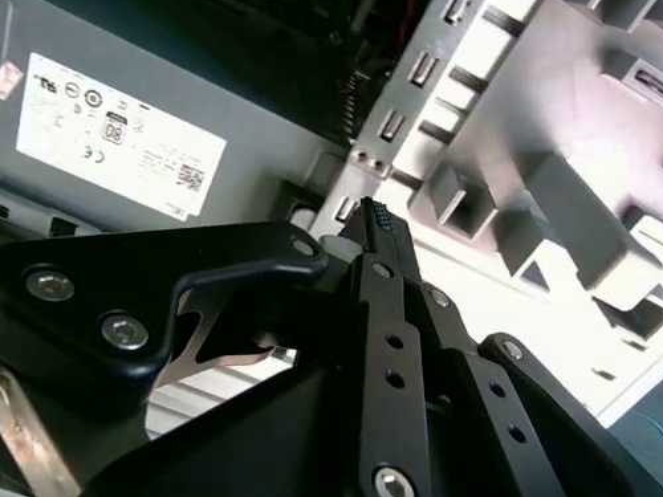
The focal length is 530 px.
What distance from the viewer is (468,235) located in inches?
13.87

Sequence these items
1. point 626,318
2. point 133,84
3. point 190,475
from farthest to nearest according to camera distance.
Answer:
point 626,318, point 133,84, point 190,475

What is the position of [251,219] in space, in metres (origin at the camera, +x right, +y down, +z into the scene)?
(-0.034, -0.012, 0.227)

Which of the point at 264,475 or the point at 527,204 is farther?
the point at 527,204

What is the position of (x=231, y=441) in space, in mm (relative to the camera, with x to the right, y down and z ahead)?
(-13, 26, 69)

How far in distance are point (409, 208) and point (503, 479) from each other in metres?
0.33

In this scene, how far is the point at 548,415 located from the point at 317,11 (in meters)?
0.28

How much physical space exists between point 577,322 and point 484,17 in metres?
0.26

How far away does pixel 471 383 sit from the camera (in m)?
0.09

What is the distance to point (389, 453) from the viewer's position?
0.07 metres

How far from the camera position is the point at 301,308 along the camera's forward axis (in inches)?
4.48

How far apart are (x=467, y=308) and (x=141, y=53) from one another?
0.32m

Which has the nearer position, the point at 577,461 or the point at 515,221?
the point at 577,461

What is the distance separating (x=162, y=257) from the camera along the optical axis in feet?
0.30

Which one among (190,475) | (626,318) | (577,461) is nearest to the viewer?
(190,475)

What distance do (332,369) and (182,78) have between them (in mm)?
148

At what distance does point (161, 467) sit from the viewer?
0.06 meters

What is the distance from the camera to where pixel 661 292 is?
0.38m

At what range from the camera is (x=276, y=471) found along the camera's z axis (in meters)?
0.07

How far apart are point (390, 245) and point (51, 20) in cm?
15.1

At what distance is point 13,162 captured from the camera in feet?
0.72

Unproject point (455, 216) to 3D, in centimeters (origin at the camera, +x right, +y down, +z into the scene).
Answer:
(8.5, -2.2, 35.9)

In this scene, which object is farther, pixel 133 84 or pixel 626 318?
pixel 626 318
